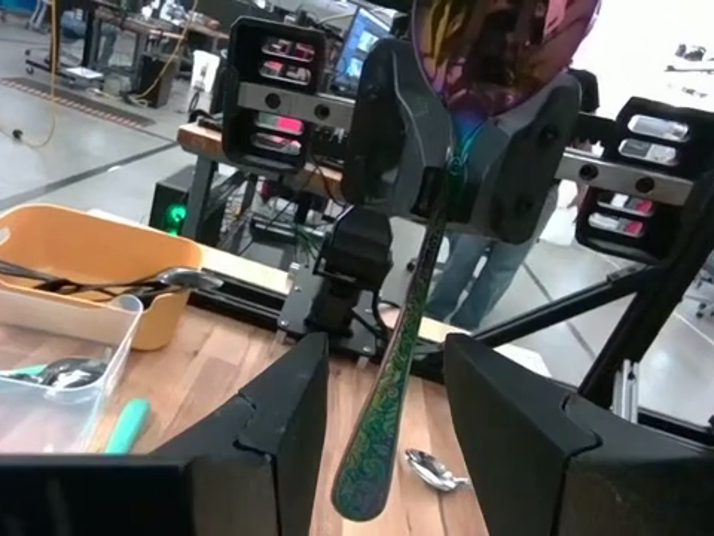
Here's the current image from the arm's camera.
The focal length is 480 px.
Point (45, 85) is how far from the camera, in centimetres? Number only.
474.2
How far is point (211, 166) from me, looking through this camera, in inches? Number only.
64.5
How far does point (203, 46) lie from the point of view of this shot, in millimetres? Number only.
5356
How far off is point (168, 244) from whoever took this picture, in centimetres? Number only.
56.4
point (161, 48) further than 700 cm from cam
No
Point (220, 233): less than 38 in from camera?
No
